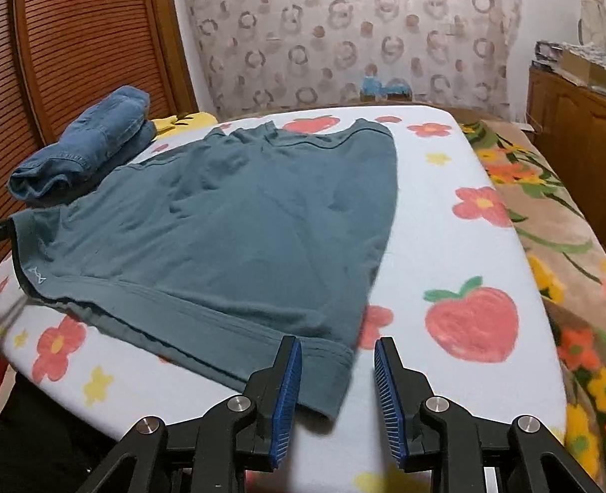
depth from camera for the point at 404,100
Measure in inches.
73.6
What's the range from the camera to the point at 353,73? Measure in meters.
1.931
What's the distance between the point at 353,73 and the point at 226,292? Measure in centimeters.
215.7
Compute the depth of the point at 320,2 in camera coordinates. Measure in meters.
1.702
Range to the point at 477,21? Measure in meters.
1.460
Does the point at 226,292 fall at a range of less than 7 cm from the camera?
no
